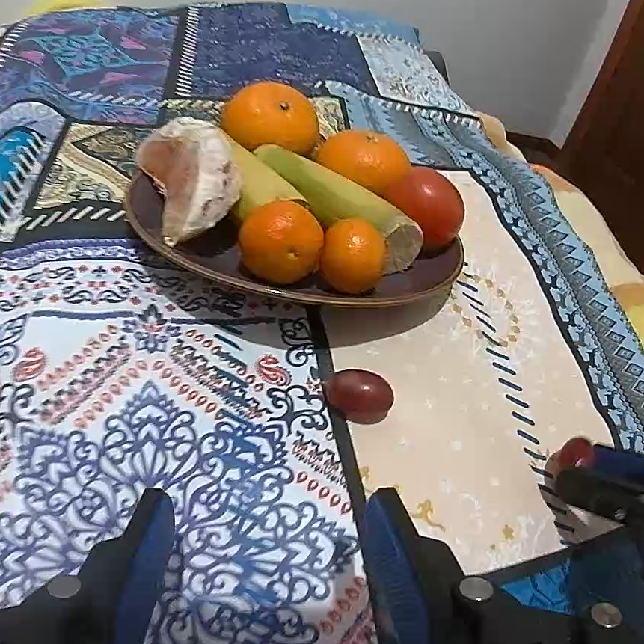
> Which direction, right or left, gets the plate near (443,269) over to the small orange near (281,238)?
left
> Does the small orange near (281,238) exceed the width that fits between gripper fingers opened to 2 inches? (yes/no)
no
